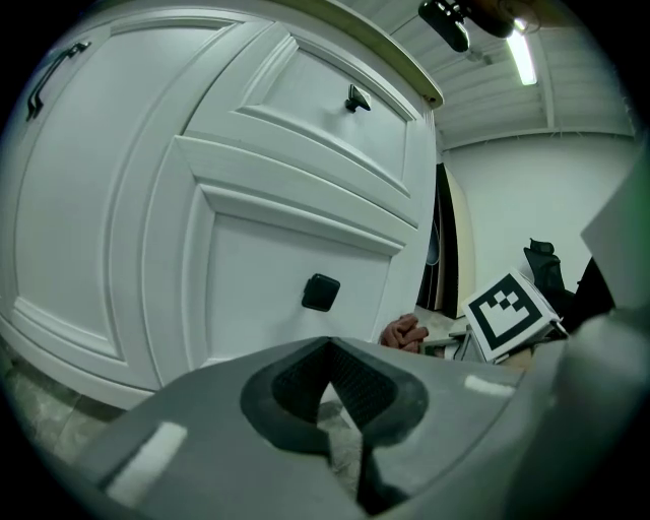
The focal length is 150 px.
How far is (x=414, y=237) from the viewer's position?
0.207 meters

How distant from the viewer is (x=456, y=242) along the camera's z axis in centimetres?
125.6

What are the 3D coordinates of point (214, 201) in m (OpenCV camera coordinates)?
(-0.077, -0.041, 0.089)

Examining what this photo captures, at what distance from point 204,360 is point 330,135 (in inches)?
9.44

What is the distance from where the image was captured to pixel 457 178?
1769 millimetres

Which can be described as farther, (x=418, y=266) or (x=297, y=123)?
(x=418, y=266)

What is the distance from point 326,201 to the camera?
0.130 metres

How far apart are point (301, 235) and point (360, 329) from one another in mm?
137

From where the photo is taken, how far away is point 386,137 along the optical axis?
16.7 cm

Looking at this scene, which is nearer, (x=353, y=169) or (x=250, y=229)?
(x=250, y=229)

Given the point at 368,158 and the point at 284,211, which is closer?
the point at 284,211

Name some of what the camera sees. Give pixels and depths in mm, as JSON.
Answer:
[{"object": "cabinet", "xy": [255, 255], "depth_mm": 113}]

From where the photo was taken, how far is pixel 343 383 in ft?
0.278

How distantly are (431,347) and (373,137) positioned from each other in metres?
0.262

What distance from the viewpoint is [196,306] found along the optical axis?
0.299 ft

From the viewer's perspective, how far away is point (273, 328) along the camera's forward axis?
12.8cm

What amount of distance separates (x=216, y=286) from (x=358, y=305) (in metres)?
0.144

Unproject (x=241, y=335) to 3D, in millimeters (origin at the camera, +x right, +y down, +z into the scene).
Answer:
(-72, 64, 114)
